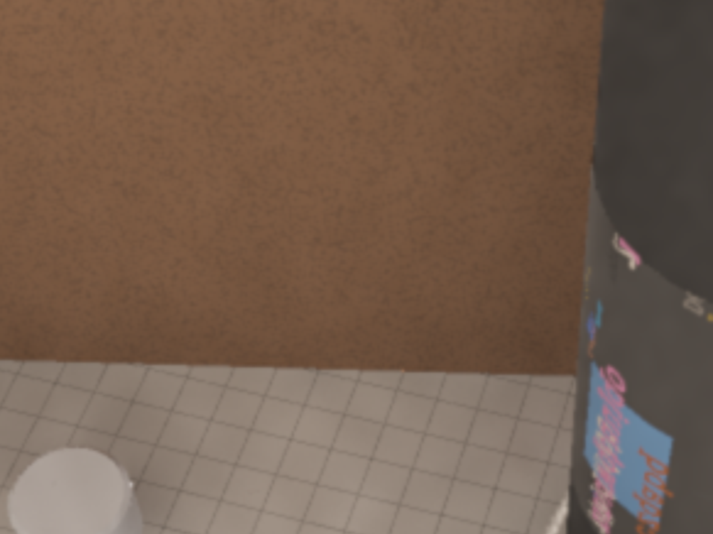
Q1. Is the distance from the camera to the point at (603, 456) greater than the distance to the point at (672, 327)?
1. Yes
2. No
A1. 1. Yes

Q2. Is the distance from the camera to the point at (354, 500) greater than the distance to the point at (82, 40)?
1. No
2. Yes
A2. 2. Yes

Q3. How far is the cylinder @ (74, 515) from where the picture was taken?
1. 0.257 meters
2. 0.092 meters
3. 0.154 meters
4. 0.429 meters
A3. 4. 0.429 meters

